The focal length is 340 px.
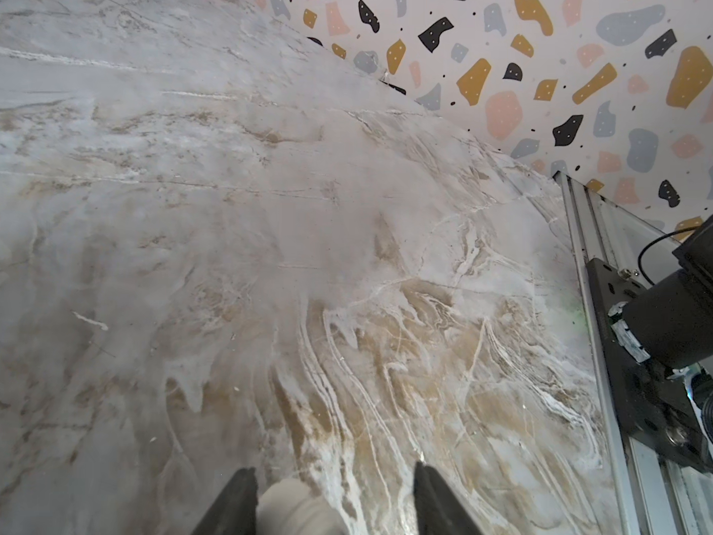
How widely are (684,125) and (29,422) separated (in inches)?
28.37

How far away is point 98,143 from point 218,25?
27.6 cm

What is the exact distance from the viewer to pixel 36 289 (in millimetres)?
157

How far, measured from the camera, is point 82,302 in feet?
0.530

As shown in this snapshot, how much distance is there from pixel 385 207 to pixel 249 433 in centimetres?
21.7

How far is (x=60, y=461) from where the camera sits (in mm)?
121

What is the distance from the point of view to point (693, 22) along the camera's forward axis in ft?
1.475

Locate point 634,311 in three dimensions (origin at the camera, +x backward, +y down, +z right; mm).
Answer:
(-306, 37, 238)

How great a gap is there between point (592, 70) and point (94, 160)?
0.589 m

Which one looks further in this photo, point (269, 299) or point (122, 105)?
point (122, 105)

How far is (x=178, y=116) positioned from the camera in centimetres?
28.5

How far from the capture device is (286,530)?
3.77 inches

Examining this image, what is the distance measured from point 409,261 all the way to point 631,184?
1.554ft

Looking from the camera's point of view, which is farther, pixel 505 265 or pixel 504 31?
pixel 504 31

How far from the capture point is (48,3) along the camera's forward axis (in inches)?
12.44

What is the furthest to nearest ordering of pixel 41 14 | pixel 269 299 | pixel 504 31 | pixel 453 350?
pixel 504 31, pixel 41 14, pixel 453 350, pixel 269 299

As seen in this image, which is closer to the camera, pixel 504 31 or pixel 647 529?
pixel 647 529

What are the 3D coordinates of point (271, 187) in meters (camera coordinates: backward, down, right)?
(-0.272, -0.058, -0.069)

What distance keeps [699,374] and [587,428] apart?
0.579ft

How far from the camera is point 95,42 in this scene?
0.306 metres

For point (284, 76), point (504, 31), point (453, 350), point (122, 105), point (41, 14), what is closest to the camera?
point (453, 350)

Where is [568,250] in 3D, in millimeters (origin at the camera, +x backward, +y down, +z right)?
(-400, -16, 236)

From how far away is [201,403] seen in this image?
6.06 inches
